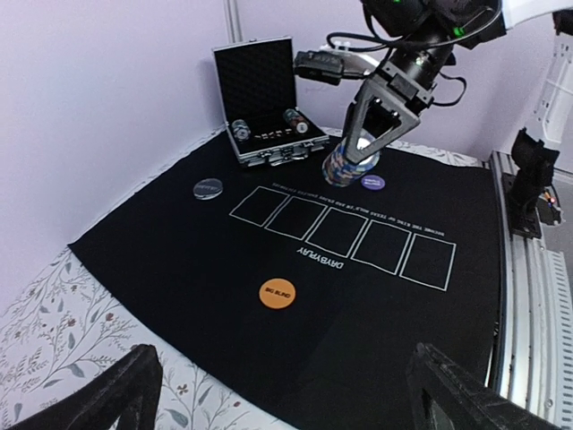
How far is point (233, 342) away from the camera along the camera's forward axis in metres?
0.351

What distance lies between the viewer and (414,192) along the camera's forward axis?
21.36 inches

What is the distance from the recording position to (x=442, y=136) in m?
0.692

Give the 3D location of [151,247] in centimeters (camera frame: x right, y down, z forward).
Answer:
(-22.6, 6.3, 49.0)

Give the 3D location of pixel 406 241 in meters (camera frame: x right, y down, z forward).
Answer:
(0.193, 0.047, 0.452)

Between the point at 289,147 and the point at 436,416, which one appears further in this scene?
the point at 289,147

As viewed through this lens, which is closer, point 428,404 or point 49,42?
point 428,404

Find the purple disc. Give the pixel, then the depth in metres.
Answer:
(373,182), 0.576 metres

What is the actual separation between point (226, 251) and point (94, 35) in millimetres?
485

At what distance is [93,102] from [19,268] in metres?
0.351

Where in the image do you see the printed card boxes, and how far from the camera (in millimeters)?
(340,235), 478 millimeters

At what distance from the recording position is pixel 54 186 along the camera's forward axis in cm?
46.2

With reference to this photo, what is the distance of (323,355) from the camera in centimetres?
32.8

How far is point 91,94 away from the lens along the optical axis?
482 millimetres

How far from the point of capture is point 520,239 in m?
0.423

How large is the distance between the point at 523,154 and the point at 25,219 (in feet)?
2.964

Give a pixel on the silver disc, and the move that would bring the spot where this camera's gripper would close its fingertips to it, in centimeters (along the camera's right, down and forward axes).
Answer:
[208, 188], offset (-15.3, -9.8, 51.4)

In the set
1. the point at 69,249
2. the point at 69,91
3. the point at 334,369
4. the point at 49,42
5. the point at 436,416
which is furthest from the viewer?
the point at 69,249

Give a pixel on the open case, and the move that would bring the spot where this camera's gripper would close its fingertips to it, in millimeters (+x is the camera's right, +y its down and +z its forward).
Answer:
(264,98), offset (-50, -351, 680)

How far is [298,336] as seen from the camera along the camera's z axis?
1.150 feet

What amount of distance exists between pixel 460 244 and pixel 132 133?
2.224 feet
